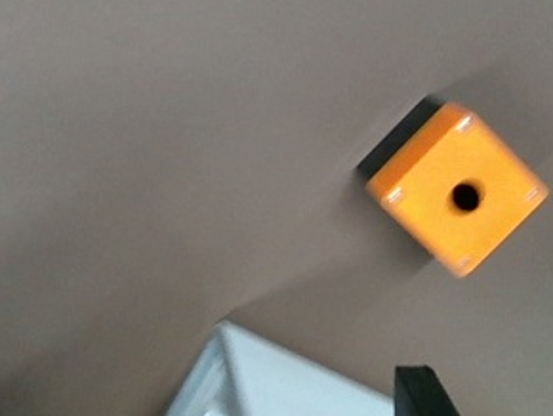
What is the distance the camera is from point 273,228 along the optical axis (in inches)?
19.96

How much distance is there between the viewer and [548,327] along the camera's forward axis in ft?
1.885

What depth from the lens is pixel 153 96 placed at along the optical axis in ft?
1.518

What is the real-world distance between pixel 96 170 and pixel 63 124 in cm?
3.6

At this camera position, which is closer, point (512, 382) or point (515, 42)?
point (515, 42)

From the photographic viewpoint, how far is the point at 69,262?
490 mm

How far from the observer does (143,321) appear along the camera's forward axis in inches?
20.21

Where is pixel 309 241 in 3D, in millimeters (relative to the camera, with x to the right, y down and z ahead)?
(22, 22, 515)

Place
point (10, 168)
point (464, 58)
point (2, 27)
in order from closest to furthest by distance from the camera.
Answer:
point (2, 27), point (10, 168), point (464, 58)

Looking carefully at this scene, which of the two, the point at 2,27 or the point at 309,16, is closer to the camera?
the point at 2,27

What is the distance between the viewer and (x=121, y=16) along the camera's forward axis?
0.442 meters

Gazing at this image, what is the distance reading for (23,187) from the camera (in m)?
0.467

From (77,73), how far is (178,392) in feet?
0.771

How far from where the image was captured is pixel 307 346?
0.542 meters

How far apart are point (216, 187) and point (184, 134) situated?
0.139 feet

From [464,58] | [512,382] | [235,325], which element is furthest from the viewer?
[512,382]

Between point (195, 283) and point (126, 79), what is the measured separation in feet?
0.484

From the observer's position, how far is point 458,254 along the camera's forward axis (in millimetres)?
467

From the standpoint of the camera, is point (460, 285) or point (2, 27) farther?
point (460, 285)

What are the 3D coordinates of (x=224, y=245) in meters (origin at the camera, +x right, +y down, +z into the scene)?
(-0.036, 0.024, 0.505)

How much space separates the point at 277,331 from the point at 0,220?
204mm

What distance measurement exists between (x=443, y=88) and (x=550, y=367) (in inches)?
9.34

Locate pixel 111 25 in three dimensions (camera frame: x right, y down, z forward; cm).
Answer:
(-10.2, -11.3, 44.3)
